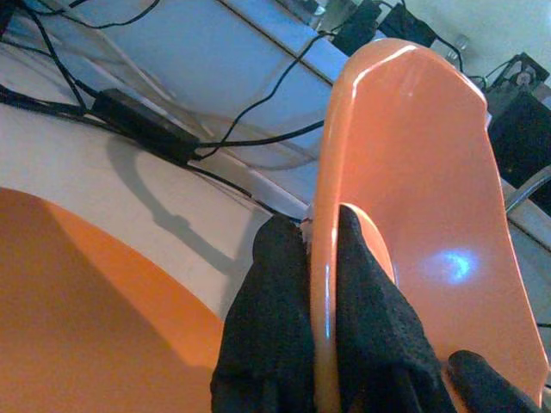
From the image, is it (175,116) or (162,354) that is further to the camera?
(175,116)

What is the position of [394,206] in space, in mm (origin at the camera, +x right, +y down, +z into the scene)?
(62, -1, 188)

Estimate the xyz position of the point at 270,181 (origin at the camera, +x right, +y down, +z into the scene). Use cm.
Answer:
(-1.4, -4.1, 52.5)

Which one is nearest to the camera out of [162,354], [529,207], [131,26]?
[162,354]

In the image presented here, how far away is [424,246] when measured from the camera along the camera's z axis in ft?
0.660

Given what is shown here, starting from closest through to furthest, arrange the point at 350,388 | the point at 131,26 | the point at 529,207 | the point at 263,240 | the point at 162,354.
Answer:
the point at 350,388 < the point at 263,240 < the point at 162,354 < the point at 131,26 < the point at 529,207

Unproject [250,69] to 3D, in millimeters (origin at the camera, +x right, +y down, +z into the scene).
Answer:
(-40, -184, 457)

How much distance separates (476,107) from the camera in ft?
0.537

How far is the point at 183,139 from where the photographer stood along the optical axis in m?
0.456

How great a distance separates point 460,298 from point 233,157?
377 mm

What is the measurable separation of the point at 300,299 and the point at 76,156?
33.9 centimetres

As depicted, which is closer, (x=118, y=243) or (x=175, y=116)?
(x=118, y=243)

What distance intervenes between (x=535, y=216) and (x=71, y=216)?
0.598 metres

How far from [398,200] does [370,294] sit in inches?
5.27

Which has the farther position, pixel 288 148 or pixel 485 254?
pixel 288 148

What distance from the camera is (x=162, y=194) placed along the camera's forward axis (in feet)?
1.215

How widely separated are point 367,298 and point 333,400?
18mm

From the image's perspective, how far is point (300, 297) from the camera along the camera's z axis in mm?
64

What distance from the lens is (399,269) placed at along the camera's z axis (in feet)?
0.655

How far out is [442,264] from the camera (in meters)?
0.203

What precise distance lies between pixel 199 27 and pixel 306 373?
0.479 m

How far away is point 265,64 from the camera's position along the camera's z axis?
455 mm

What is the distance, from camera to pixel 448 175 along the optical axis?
0.188 m
